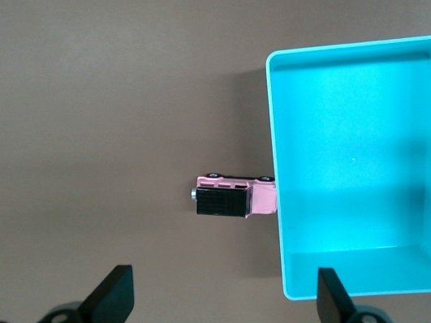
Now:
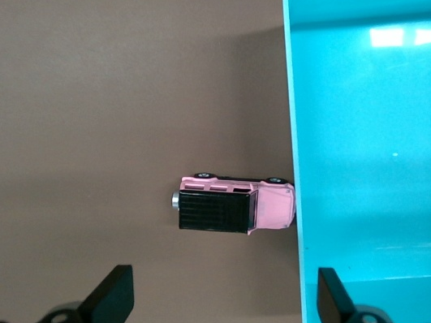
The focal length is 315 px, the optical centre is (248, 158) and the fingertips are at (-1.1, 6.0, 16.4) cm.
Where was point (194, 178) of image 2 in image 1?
[206, 178]
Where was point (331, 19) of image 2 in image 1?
[303, 63]
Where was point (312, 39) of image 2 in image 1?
[290, 77]
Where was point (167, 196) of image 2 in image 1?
[186, 190]
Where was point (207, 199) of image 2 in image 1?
[216, 193]
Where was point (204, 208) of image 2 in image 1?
[214, 200]
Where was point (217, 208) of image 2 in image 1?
[223, 199]
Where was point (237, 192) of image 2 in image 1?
[237, 188]
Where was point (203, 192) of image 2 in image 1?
[213, 188]
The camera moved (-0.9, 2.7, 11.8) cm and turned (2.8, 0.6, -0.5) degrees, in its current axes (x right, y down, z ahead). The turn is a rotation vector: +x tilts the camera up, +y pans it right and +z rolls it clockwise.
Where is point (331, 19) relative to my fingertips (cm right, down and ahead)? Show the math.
In image 1: (303, 63)
Lens distortion: small
Corrected for the turn = (303, 63) rotated by (-2.8, -0.6, 0.5) degrees = (300, 80)
Disparity in y = 80 − 19 = 61 px
Pixels from centre = 80 − 158 = -78 px
Depth = (focal length × move down − pixels from centre × move ahead) ÷ disparity = (315 × 2.7 − (-78) × 11.8) ÷ 61 = (850.5 − (-920.4)) ÷ 61 = 1770.9 ÷ 61 = 29.0 cm
Right of the camera ≈ 7.7 cm
Down from the camera ≈ -13.0 cm
Offset = (right, down, depth) − fingertips = (7.7, -13.0, 29.0) − (-1.1, 6.0, 16.4) = (8.8, -19.0, 12.6) cm
Between the fingers? no
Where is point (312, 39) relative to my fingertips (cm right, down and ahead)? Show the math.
In image 1: (290, 77)
Lens distortion: small
Corrected for the turn = (290, 77) rotated by (-2.8, -0.6, 0.5) degrees = (287, 94)
Disparity in y = 94 − 39 = 55 px
Pixels from centre = 94 − 158 = -64 px
Depth = (focal length × move down − pixels from centre × move ahead) ÷ disparity = (315 × 2.7 − (-64) × 11.8) ÷ 55 = (850.5 − (-755.2)) ÷ 55 = 1605.7 ÷ 55 = 29.2 cm
Right of the camera = (x − centre x) × depth ÷ focal length = (312 − 248) × 29.2 ÷ 315 = 5.9 cm
Down from the camera = (y − centre y) × depth ÷ focal length = (39 − 158) × 29.2 ÷ 315 = -11.0 cm
Offset = (right, down, depth) − fingertips = (5.9, -11.0, 29.2) − (-1.1, 6.0, 16.4) = (7.0, -17.0, 12.8) cm
Between the fingers? no
